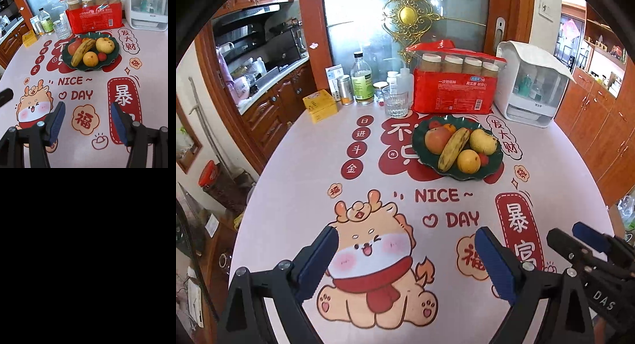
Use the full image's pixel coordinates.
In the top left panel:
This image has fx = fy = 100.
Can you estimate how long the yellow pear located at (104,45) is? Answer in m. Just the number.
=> 0.072
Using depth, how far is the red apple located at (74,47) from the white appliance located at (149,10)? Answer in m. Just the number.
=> 0.419
